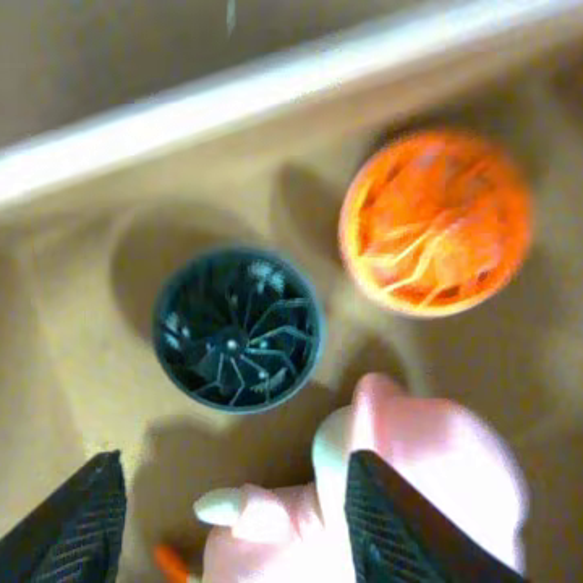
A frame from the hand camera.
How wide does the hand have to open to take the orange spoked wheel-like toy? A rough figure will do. 5 cm.
